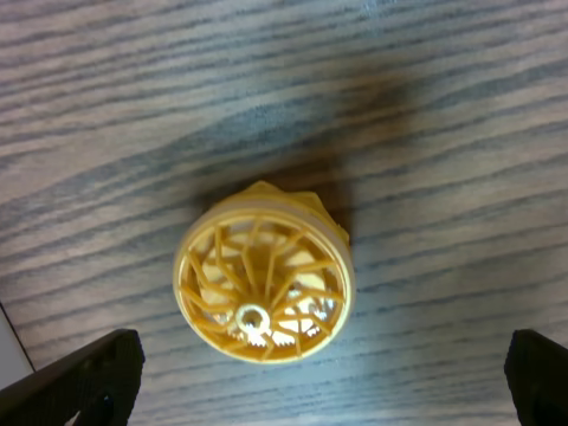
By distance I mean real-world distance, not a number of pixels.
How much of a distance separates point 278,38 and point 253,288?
0.224 feet

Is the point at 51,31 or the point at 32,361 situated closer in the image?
the point at 51,31

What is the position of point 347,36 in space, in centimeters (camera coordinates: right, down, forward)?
(1.8, -4.9, 10.4)

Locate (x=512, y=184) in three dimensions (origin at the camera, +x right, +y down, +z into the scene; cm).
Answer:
(7.1, -0.9, 11.2)

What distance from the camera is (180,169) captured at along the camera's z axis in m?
0.123

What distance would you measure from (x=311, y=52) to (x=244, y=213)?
0.049 meters

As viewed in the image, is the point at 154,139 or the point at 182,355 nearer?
the point at 154,139

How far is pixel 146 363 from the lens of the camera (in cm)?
15.2

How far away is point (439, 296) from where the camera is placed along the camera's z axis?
128 mm

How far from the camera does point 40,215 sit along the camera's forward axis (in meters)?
0.135

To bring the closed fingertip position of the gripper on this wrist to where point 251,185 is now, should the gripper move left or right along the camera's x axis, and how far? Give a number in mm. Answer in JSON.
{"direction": "left", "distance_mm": 18}

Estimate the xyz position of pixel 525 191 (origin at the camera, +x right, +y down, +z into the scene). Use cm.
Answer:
(7.5, -0.7, 11.2)

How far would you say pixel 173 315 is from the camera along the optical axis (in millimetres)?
143

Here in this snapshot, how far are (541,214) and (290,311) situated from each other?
84mm

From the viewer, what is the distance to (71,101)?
120 millimetres

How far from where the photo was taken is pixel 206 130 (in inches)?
4.66

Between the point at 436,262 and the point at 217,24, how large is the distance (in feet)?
0.323

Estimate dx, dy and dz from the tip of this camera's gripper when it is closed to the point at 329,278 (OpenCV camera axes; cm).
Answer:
(0.4, -1.7, 1.0)

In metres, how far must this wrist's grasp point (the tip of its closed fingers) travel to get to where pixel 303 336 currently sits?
0.016

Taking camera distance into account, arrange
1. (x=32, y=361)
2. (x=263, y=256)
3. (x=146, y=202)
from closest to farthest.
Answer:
(x=263, y=256) < (x=146, y=202) < (x=32, y=361)

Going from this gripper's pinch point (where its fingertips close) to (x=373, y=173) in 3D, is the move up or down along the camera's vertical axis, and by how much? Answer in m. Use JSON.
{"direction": "up", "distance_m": 0.047}

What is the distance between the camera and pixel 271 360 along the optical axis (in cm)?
11.4

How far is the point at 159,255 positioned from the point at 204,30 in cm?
7.3

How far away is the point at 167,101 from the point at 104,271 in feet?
0.212

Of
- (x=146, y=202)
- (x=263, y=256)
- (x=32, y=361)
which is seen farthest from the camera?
(x=32, y=361)

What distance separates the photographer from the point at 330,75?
0.356 feet

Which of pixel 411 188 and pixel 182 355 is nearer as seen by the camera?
pixel 411 188
